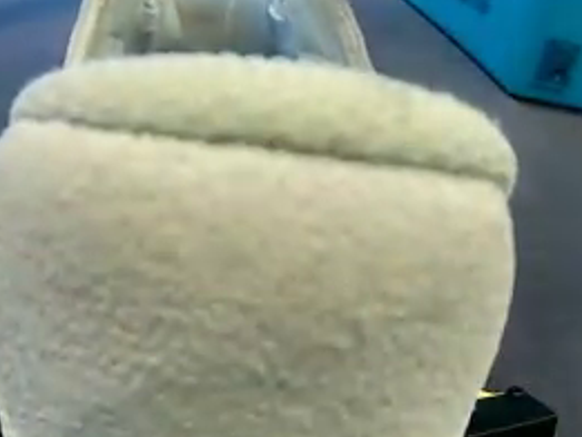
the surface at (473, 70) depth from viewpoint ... 0.410 metres
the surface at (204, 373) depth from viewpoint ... 0.046 metres
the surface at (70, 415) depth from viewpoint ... 0.047 metres
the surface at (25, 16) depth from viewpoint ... 0.403 metres
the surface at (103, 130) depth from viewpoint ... 0.045 metres
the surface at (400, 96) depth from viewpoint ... 0.049 metres
